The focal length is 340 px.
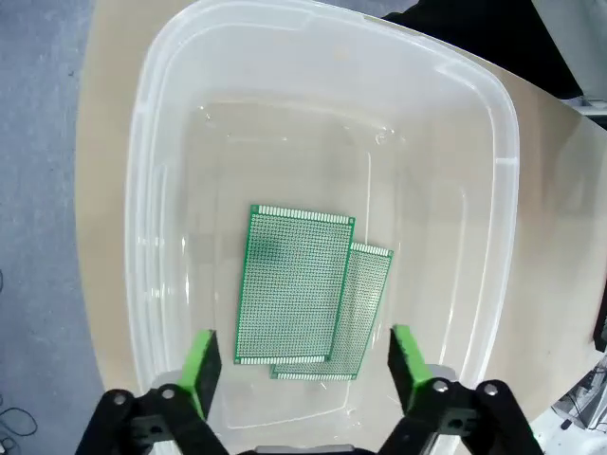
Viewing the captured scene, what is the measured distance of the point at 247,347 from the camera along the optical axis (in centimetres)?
24.2

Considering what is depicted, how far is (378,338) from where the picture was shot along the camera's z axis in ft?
0.94

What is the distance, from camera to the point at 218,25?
0.11 metres

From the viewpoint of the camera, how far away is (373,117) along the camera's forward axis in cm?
24.6

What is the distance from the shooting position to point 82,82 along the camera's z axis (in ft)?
0.57

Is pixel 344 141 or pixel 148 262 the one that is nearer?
pixel 148 262

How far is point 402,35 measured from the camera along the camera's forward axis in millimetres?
137

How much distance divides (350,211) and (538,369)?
48.7 centimetres

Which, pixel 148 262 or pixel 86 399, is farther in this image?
pixel 86 399

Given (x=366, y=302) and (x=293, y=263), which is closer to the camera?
(x=293, y=263)

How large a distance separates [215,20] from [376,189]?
7.15 inches

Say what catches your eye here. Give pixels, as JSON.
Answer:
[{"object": "clear tub", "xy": [493, 190]}]

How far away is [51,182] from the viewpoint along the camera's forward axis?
0.85 m

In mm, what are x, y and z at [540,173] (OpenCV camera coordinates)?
(293, -71, 353)

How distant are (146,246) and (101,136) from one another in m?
0.12

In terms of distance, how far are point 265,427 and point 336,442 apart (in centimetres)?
8.2

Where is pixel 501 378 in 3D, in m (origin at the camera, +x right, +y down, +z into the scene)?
(0.280, 0.212, 0.401)

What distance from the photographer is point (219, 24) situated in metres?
0.11
